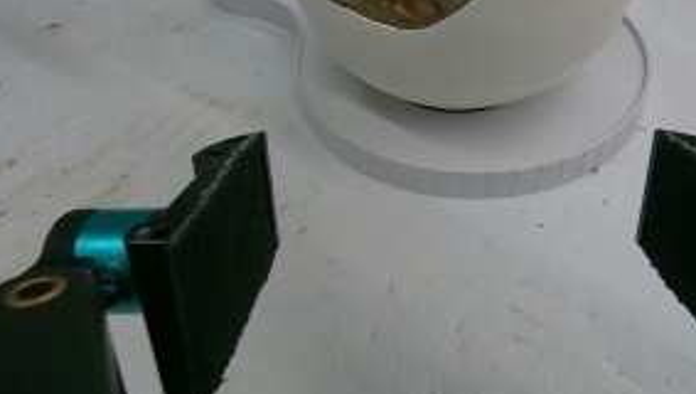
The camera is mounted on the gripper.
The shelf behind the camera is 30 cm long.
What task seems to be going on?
Reaching toward a white container

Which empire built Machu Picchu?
The Inca Empire

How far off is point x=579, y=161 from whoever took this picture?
8.1 in

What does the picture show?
Two black gripper fingers over a dirty white surface, facing a rounded white container that sits on a round white base.

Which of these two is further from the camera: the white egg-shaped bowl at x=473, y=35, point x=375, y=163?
point x=375, y=163

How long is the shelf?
30 cm

